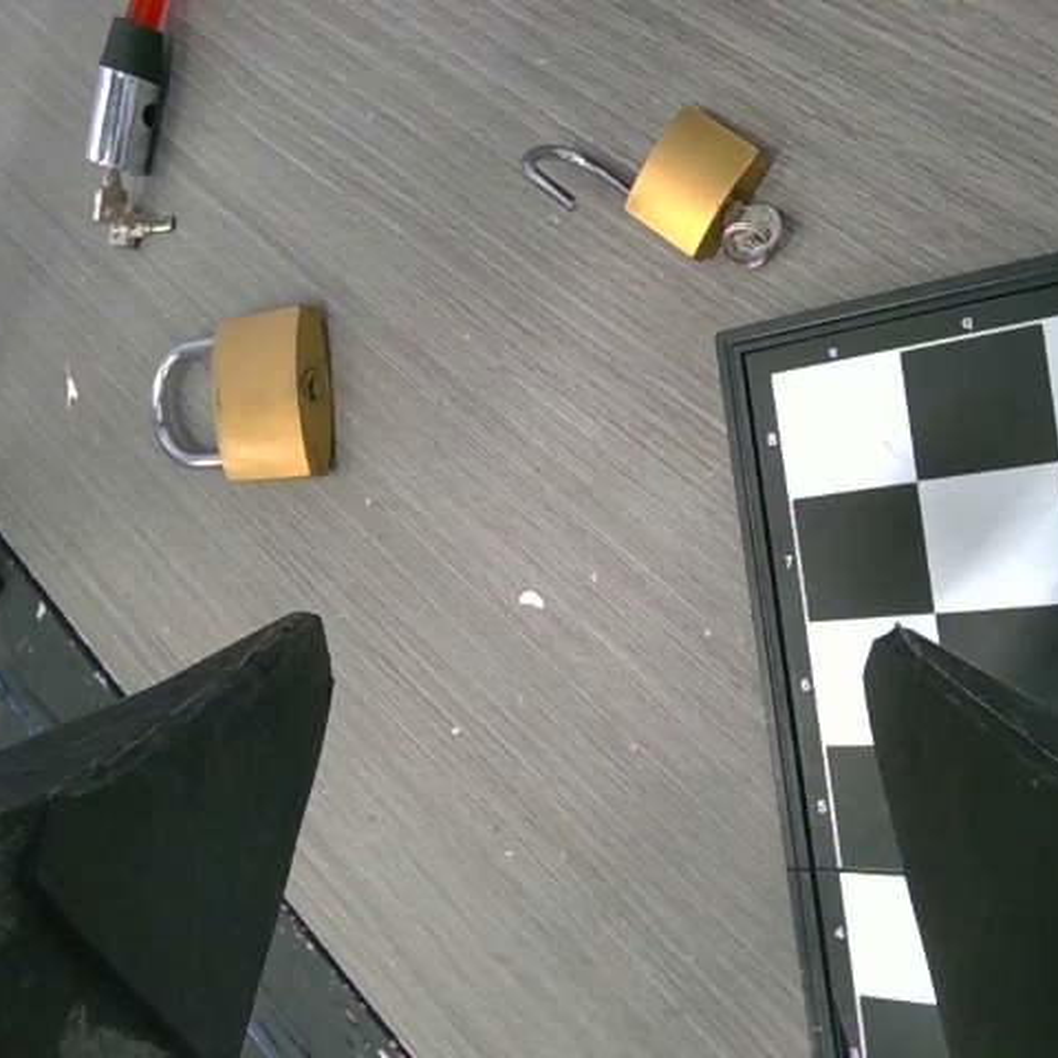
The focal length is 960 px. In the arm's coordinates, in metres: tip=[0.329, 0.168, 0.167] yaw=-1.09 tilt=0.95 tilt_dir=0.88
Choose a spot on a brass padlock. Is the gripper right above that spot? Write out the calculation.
Brass padlock: pixel (270, 364)
Going straight down, the gripper lands at: (830, 579)
Offset right in the picture ~ -0.221 m
Offset up in the picture ~ 0.073 m
Picture right, in the arm's axes = (cos(yaw), sin(yaw)) = (cos(-1.09), sin(-1.09)) = (0.462, -0.887)
Picture up, in the arm's axes = (-sin(yaw), cos(yaw)) = (0.887, 0.462)
Move = offset right * picture right + offset up * picture up = -0.221 * (0.462, -0.887) + 0.073 * (0.887, 0.462) = (-0.037, 0.230) m
New position = tip + move = (0.329, 0.168) + (-0.037, 0.230) = (0.292, 0.398) m
Distance to move = sqrt((-0.037)**2 + 0.230**2) = 0.233 m
Lined up (within 0.02 m)? 0.233 >= 0.02, so no
